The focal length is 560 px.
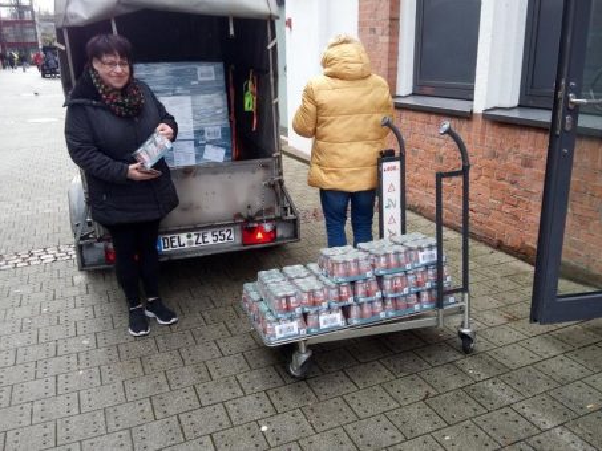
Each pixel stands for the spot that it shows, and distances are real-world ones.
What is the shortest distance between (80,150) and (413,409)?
2.45m

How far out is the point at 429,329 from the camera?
12.6 feet

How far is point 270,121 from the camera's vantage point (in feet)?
15.5

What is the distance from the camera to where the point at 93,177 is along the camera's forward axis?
3.52 metres

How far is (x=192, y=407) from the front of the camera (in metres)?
3.07

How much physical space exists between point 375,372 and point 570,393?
1.08m

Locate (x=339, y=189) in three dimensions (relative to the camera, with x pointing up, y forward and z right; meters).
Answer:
(0.26, 4.03, 0.28)

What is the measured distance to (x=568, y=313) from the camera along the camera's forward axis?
12.1ft

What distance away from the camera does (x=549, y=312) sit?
365cm

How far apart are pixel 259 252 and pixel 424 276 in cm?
238

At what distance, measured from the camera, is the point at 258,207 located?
4.55 metres

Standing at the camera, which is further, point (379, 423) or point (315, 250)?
point (315, 250)

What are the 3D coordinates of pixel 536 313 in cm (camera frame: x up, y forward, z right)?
(-59, 370, 156)

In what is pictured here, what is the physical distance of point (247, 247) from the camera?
179 inches

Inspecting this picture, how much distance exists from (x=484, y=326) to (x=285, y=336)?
1.54 metres

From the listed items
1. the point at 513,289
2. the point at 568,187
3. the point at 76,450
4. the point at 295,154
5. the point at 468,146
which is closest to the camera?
the point at 76,450

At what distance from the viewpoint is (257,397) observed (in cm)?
315

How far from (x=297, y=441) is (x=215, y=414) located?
50cm

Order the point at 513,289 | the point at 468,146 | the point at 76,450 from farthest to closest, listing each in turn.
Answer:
the point at 468,146 → the point at 513,289 → the point at 76,450

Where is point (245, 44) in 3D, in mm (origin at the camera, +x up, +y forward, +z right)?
(1669, 5144, -514)

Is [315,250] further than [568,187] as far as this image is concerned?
Yes

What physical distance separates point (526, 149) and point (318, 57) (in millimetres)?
4674
